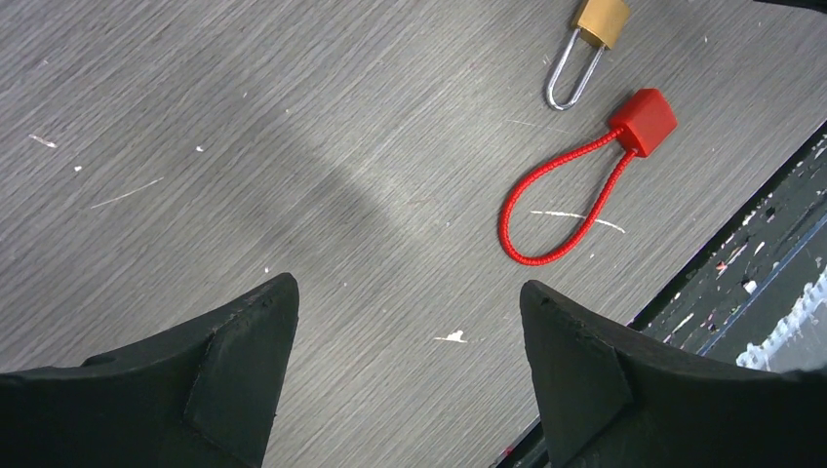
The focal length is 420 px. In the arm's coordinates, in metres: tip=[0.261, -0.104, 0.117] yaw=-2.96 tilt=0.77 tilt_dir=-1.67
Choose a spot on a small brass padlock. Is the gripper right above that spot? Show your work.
Small brass padlock: pixel (607, 24)
Where the gripper would land: (362, 242)
Error right in the image ≈ 0.147 m
Error up in the image ≈ 0.130 m
Image right, in the arm's axes = (cos(yaw), sin(yaw)) = (cos(-2.96), sin(-2.96)) = (-0.984, -0.181)
Image up, in the arm's axes = (-sin(yaw), cos(yaw)) = (0.181, -0.984)
Move = error right * image right + error up * image up = 0.147 * (-0.984, -0.181) + 0.130 * (0.181, -0.984) = (-0.121, -0.155) m
Target = tip + move = (0.261, -0.104) + (-0.121, -0.155) = (0.140, -0.259) m
Length of the move = sqrt((-0.121)^2 + (-0.155)^2) = 0.197 m
Lined up (within 0.02 m)? 0.197 >= 0.02, so no
